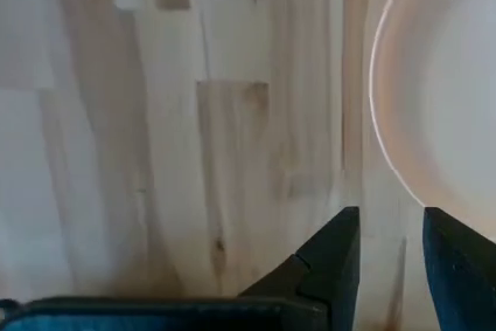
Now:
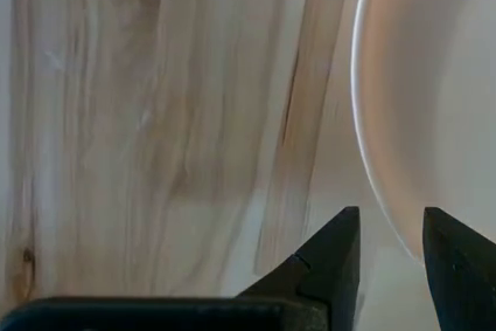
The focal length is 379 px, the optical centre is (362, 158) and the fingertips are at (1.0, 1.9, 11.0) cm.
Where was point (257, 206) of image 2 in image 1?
[335, 196]
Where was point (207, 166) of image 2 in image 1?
[304, 176]
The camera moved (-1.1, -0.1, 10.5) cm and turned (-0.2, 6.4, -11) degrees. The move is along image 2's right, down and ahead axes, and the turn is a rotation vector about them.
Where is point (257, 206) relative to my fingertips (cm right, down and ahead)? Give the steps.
Same point in image 1: (335, 196)
Lens distortion: small
Without the rotation = (335, 196) rotated by (0.2, -6.4, 11) degrees = (285, 185)
Disparity in x = 285 - 257 = 28 px
Pixels from centre = 285 - 362 = -77 px
Depth = (focal length · move right - pixels from centre · move ahead) / disparity = (379 · (-1.1) - (-77) · 10.5) / 28 = (-416.9 - (-808.5)) / 28 = 391.6 / 28 = 14.0 cm
Right of the camera = (x - centre x) · depth / focal length = (257 - 362) · 14.0 / 379 = -3.9 cm
Down from the camera = (y - centre y) · depth / focal length = (206 - 158) · 14.0 / 379 = 1.8 cm
From the fingertips = (right, down, depth) - fingertips = (-3.9, 1.8, 14.0) - (1.0, 1.9, 11.0) = (-4.9, -0.1, 3.0) cm
Would the fingertips close on that exact spot? no
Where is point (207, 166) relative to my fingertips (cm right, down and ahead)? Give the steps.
Same point in image 1: (304, 176)
Lens distortion: small
Without the rotation = (304, 176) rotated by (0.2, -6.4, 11) degrees = (258, 159)
Disparity in x = 258 - 207 = 51 px
Pixels from centre = 258 - 362 = -104 px
Depth = (focal length · move right - pixels from centre · move ahead) / disparity = (379 · (-1.1) - (-104) · 10.5) / 51 = (-416.9 - (-1092)) / 51 = 675.1 / 51 = 13.2 cm
Right of the camera = (x - centre x) · depth / focal length = (207 - 362) · 13.2 / 379 = -5.4 cm
Down from the camera = (y - centre y) · depth / focal length = (166 - 158) · 13.2 / 379 = 0.3 cm
From the fingertips = (right, down, depth) - fingertips = (-5.4, 0.3, 13.2) - (1.0, 1.9, 11.0) = (-6.4, -1.6, 2.2) cm
Would the fingertips close on that exact spot? no
